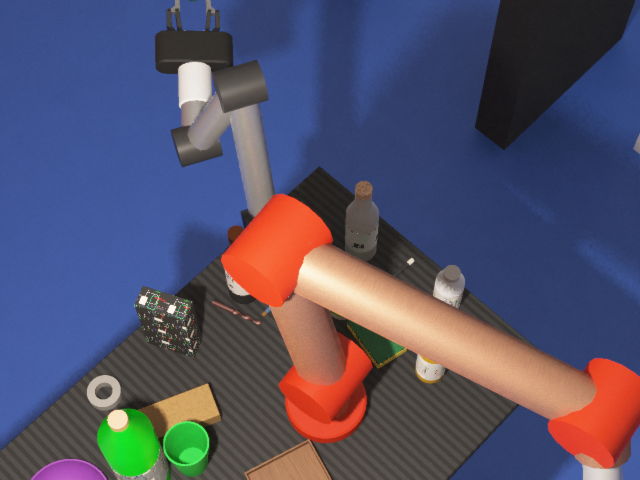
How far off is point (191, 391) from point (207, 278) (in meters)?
0.239

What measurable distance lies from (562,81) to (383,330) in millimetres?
1891

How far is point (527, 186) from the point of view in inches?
132.24

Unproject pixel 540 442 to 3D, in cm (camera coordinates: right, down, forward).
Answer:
(55.5, 51.0, 302.4)

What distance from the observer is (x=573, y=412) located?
1721 mm

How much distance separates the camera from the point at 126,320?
318.3 centimetres

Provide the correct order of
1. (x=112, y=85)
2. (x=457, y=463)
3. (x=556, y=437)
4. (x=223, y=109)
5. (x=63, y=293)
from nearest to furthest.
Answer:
(x=556, y=437)
(x=223, y=109)
(x=457, y=463)
(x=63, y=293)
(x=112, y=85)

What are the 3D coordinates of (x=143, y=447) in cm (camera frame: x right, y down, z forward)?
(-27.3, 32.2, 186.0)

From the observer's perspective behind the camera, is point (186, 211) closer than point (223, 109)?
No

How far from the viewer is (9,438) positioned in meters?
3.039

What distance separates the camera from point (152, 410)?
82.88 inches

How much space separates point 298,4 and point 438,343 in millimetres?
2151

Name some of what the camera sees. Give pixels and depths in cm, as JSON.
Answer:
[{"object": "bottle", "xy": [132, 447], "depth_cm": 184.7}]

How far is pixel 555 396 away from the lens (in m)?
1.715

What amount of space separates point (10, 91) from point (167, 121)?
0.478 m

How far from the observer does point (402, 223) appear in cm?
330.9

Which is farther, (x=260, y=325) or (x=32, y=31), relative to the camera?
(x=32, y=31)

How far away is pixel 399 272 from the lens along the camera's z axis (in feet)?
7.388
